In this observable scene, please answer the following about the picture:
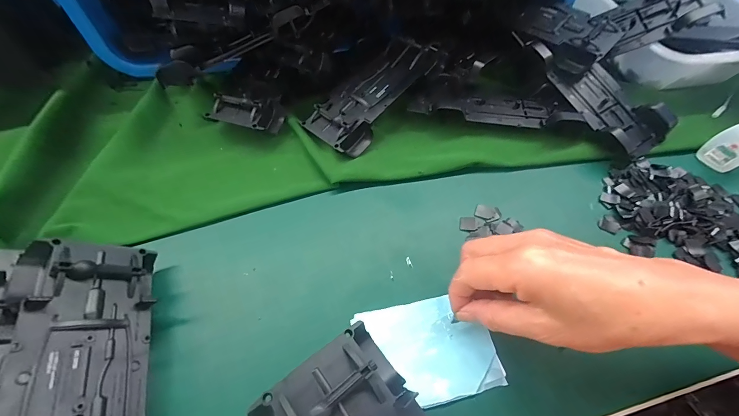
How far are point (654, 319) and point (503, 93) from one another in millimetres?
298

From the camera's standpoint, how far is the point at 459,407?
0.22 meters

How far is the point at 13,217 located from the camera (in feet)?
0.87

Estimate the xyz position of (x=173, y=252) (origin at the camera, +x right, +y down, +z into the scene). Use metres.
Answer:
(-0.173, 0.039, 0.282)

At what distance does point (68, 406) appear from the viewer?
182 millimetres

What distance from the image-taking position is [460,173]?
329 millimetres

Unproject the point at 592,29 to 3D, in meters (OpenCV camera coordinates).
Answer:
(0.247, -0.198, 0.354)

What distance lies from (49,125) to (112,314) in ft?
0.76

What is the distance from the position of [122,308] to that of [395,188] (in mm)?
240

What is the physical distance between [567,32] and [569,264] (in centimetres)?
31.1

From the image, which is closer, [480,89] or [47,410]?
[47,410]

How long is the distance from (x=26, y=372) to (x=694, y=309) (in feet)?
1.17

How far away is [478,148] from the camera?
13.76 inches

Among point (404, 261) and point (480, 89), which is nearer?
point (404, 261)

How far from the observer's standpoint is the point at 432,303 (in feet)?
0.86

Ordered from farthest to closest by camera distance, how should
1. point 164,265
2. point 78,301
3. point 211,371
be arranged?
point 164,265 > point 211,371 > point 78,301

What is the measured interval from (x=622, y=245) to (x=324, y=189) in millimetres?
286

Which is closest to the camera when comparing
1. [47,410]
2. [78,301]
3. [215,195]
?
[47,410]

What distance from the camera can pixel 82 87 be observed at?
0.36 m

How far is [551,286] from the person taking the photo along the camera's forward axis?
0.17 m

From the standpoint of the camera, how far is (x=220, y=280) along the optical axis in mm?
271

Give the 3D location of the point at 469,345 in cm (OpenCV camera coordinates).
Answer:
(7.7, 10.6, 24.7)
